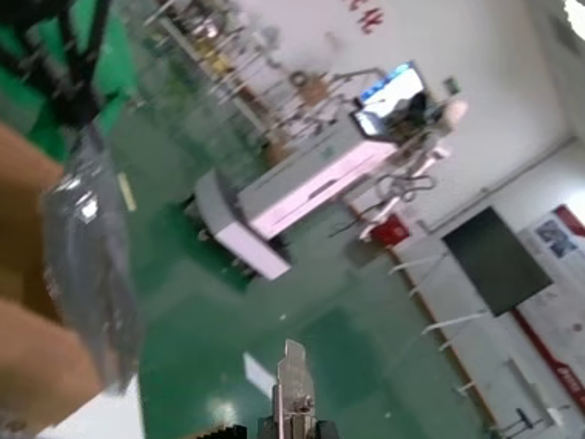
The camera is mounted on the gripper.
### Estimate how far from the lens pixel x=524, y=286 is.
6.88 m, roughly.

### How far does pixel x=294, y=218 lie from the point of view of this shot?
Maybe 3.57 m.

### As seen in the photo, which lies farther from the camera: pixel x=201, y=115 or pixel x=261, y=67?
That's pixel x=261, y=67.

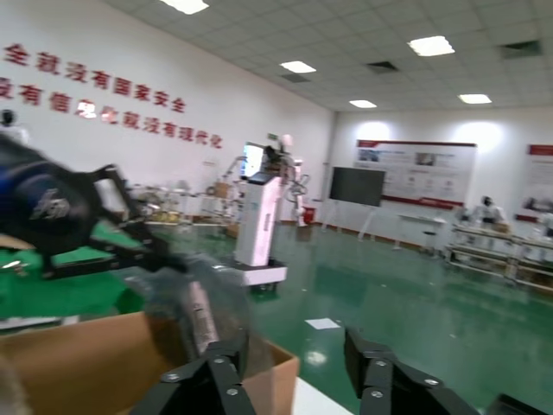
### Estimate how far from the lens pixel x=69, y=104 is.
5.56 m, roughly.

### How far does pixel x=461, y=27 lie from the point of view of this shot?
Maybe 4.39 m.

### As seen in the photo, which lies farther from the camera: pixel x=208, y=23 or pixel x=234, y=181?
That's pixel x=234, y=181.

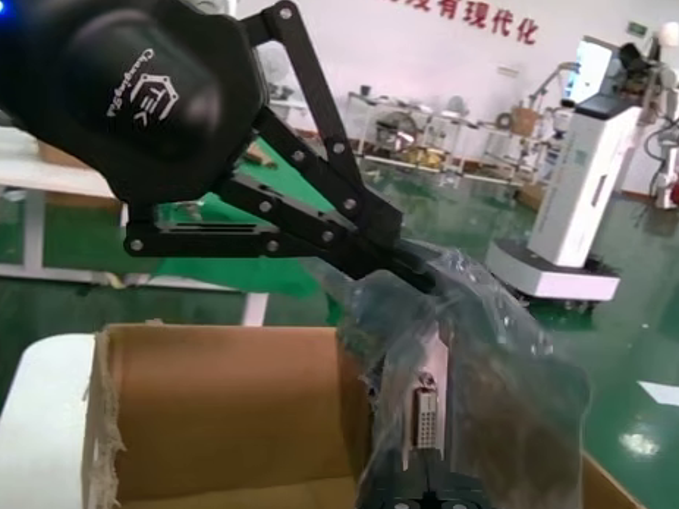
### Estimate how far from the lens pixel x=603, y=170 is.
2.93 m, roughly.

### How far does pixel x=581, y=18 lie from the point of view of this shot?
Maybe 6.47 m.

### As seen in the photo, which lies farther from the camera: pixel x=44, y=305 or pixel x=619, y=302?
That's pixel x=619, y=302.

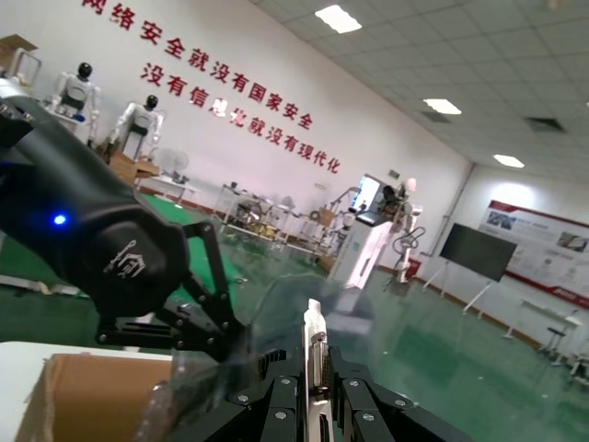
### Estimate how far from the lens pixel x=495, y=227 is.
6.94 m, roughly.

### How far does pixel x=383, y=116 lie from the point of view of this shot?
Maybe 7.34 m.

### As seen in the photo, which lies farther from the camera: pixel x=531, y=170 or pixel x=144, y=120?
That's pixel x=531, y=170.

